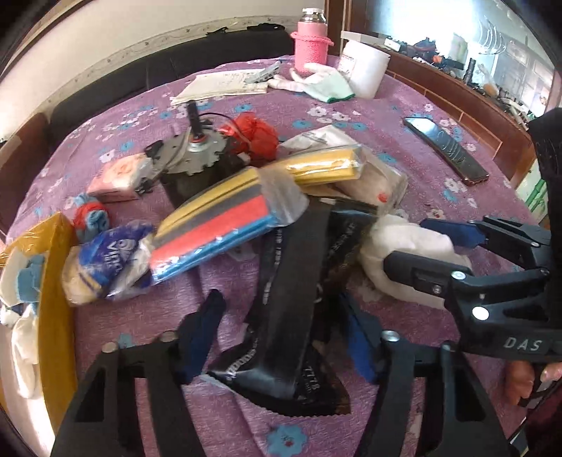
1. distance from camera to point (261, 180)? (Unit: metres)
About 0.119 m from the camera.
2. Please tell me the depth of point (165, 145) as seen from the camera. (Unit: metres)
Looks like 0.142 m.
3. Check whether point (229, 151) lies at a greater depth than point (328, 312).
Yes
